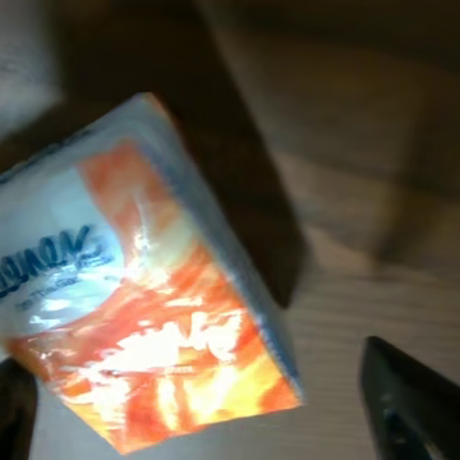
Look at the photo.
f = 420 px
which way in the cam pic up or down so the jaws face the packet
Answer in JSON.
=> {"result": "up"}
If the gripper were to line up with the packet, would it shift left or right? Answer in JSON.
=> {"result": "left"}
